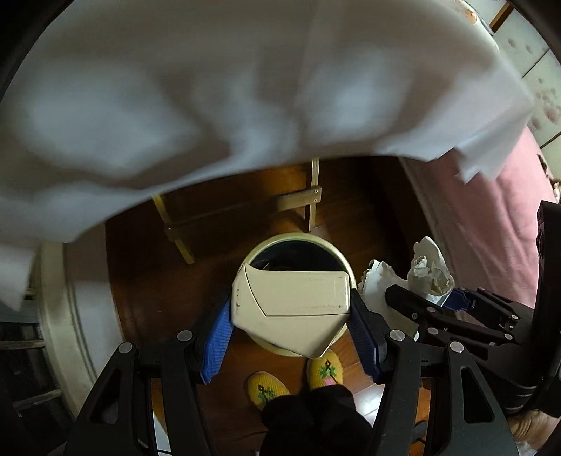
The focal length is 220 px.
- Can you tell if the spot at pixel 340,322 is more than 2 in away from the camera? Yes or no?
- Yes
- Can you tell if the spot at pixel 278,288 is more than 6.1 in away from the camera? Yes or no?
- No
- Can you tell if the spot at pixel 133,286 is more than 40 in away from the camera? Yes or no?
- No
